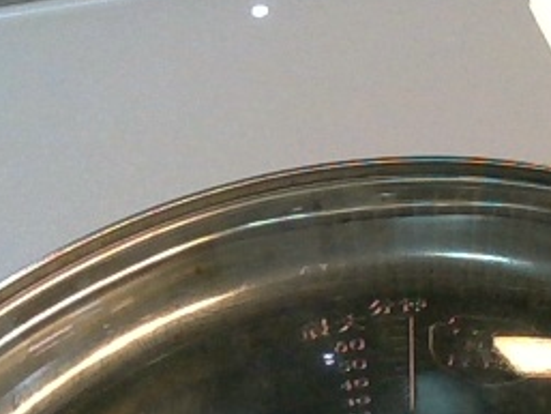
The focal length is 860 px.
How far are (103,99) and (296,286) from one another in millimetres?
268

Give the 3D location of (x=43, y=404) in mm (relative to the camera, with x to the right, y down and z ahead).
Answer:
(-43, 37, 162)

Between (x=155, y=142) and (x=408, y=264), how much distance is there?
0.241 meters

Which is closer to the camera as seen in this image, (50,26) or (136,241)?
(136,241)

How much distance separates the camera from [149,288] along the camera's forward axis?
0.561 feet

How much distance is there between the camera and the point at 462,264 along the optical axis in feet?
0.570

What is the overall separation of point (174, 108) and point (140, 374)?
25.6 centimetres

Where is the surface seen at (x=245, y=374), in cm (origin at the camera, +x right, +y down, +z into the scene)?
(-0.6, 3.4, 17.5)

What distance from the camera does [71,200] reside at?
383 mm

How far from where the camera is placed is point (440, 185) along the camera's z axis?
17.7 centimetres

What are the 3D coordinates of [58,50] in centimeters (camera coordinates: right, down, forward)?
(-10.4, -7.4, 44.9)

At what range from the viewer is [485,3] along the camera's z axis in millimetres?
440

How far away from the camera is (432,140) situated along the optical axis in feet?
1.251

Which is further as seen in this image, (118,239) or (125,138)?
(125,138)

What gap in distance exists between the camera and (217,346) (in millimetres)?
173

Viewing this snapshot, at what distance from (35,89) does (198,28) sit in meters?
0.083

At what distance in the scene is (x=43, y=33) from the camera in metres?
0.459

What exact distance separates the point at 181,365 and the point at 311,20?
302 millimetres

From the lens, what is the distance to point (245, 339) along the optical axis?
175mm

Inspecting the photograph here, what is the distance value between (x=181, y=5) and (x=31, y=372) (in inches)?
12.89

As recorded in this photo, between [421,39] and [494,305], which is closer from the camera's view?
[494,305]
